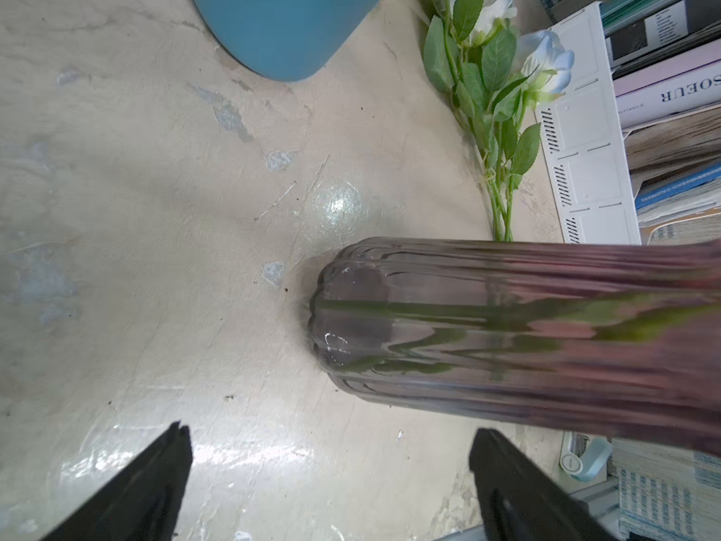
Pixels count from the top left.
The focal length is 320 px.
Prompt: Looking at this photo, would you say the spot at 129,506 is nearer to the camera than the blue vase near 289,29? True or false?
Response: true

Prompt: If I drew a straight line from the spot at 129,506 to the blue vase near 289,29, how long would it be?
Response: approx. 19.0 centimeters

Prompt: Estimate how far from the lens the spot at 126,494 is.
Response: approx. 6.5 centimeters

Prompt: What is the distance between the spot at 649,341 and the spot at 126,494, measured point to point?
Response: approx. 14.5 centimeters

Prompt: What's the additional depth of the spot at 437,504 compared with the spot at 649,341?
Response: approx. 18.7 centimeters

